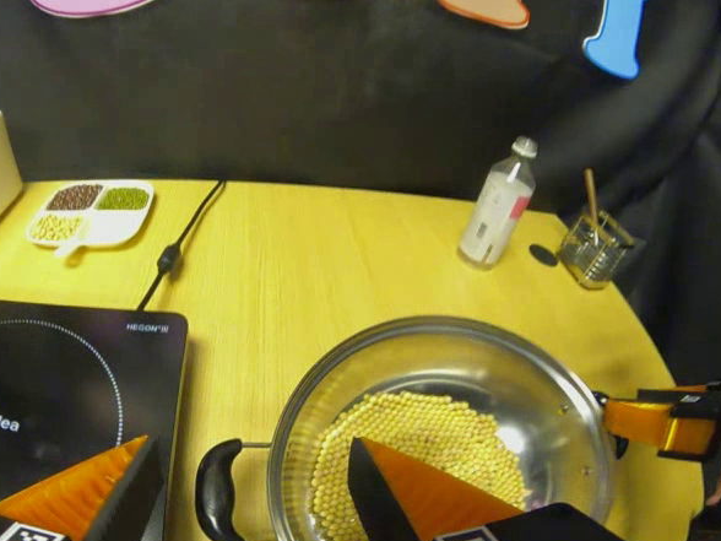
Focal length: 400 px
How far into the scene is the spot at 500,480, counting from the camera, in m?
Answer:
~0.266 meters.
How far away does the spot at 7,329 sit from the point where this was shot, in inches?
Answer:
~8.5 inches.
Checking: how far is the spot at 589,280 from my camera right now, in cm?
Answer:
~53.0 centimeters.
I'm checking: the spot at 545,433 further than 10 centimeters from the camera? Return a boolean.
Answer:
True
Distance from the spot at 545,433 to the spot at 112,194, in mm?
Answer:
~594 millimeters.
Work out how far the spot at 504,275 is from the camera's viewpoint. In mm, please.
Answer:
~517 millimeters.
